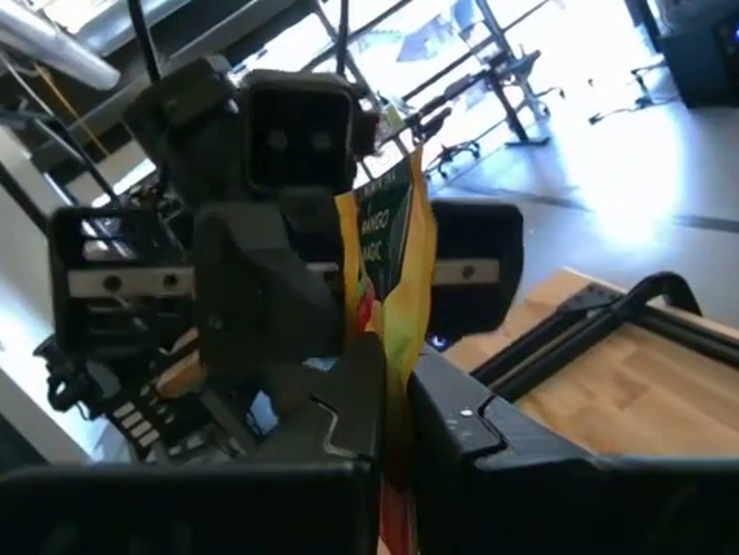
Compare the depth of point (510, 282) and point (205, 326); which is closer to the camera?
Point (205, 326).
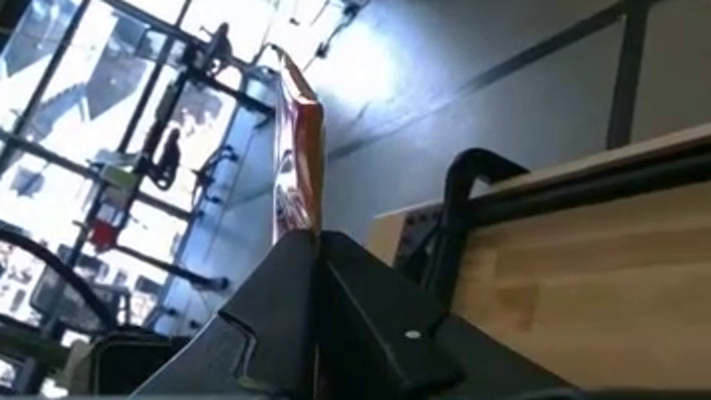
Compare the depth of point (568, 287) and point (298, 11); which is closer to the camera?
Point (568, 287).
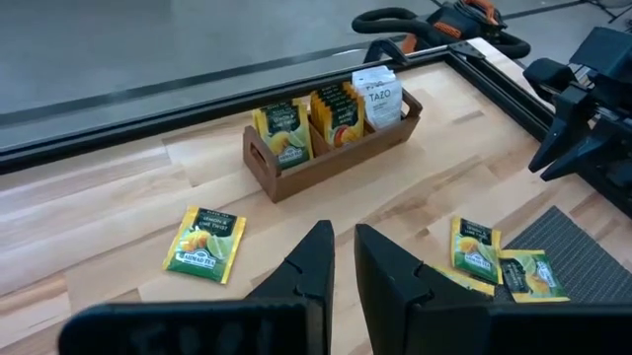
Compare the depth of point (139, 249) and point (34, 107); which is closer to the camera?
Point (139, 249).
